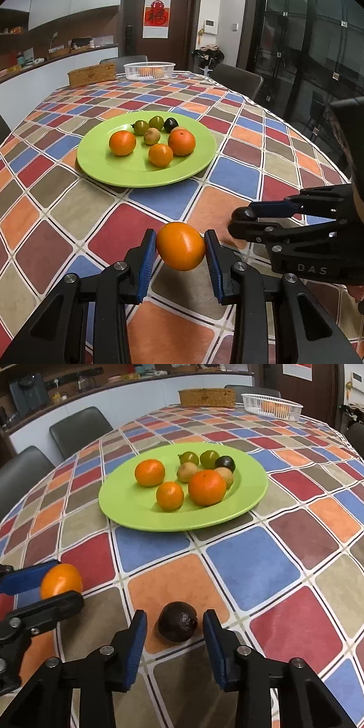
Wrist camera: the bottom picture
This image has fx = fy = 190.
What's the range from the camera to the dark avocado near x=178, y=626?
[A] 114 mm [B] 73 mm
[A]
I need the width of the dark avocado near x=178, y=626.
[A] 25 mm [B] 13 mm [C] 50 mm
[A]
